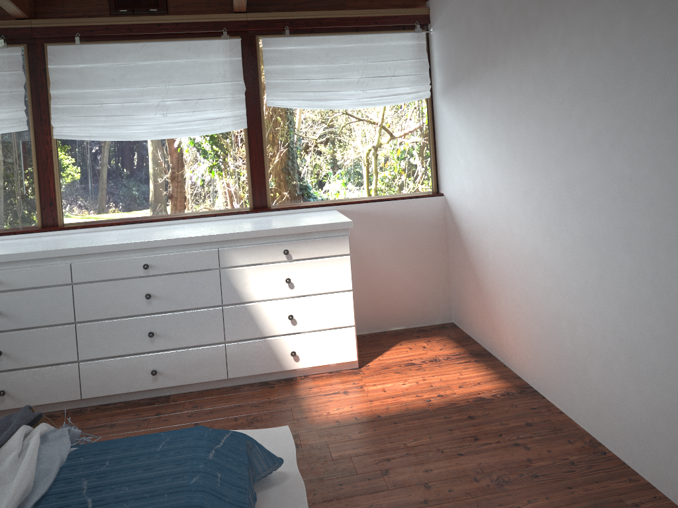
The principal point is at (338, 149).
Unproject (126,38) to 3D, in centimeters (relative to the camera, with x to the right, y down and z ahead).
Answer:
(-141, -74, 382)

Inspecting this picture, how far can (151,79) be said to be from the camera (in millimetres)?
3778

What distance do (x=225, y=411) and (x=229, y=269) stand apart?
0.73m

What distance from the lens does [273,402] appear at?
305 centimetres

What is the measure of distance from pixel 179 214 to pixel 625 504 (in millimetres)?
2906

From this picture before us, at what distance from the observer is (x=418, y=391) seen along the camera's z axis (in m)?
3.07

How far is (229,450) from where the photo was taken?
2150 millimetres

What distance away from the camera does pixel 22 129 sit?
3642 mm

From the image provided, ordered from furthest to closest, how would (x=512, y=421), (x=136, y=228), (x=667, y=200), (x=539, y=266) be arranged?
(x=136, y=228) → (x=539, y=266) → (x=512, y=421) → (x=667, y=200)

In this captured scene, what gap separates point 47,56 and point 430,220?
2.77m

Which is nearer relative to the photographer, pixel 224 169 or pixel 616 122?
pixel 616 122

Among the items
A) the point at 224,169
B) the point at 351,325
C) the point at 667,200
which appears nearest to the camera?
the point at 667,200

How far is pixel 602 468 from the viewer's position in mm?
2278

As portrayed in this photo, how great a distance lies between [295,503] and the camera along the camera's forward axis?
2.18m

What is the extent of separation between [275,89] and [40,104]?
1513 millimetres

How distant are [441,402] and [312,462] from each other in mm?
784

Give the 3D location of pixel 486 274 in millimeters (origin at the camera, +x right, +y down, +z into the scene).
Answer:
(892, 761, 3497)

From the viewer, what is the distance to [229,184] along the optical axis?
13.0ft

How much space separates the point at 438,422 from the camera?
272cm

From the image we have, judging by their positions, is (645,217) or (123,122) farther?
(123,122)

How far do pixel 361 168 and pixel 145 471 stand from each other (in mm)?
2507

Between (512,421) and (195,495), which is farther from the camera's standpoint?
(512,421)

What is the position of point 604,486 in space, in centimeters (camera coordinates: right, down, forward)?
(100, 127, 217)
